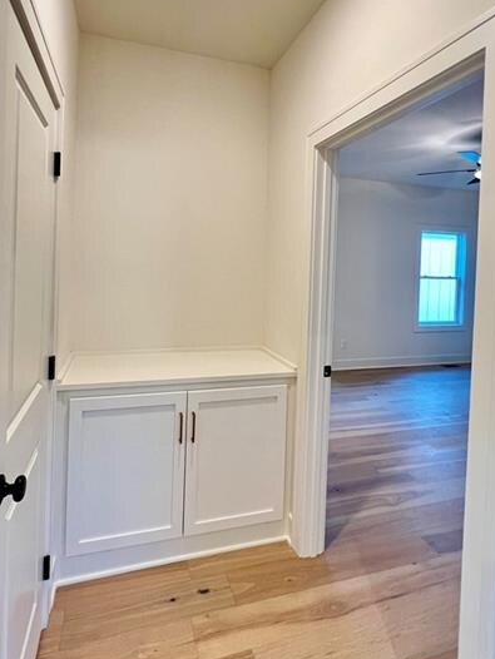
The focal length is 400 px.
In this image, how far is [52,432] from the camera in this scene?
5.63 ft

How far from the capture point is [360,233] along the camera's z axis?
18.2ft

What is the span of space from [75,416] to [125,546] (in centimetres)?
68

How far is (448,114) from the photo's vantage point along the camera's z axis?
2973 mm

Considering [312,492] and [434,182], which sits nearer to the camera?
[312,492]

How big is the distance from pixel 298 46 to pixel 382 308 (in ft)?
14.4

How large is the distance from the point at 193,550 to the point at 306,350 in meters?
1.14

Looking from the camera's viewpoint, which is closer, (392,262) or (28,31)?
(28,31)

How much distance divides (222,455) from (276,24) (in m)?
2.20

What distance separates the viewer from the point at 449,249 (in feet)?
20.4

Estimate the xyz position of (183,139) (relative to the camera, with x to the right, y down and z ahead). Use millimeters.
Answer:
(-379, -1130, 2236)

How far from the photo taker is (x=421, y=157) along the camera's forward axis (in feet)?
14.0

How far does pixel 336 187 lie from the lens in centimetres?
188

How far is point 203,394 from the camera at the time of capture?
6.59 feet

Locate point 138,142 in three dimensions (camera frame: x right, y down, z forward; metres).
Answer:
(-0.62, -1.08, 2.16)

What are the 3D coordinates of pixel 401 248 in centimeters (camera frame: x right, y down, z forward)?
(224, -121, 580)

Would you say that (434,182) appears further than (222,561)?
Yes

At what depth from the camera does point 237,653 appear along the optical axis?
5.51 feet

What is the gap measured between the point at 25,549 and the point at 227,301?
1541mm

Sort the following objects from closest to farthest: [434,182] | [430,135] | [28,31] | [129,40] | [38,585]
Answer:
[28,31] → [38,585] → [129,40] → [430,135] → [434,182]

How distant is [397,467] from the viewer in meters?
3.15

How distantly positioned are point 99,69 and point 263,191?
1155 millimetres

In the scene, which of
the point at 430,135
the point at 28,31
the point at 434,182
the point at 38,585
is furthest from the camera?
the point at 434,182
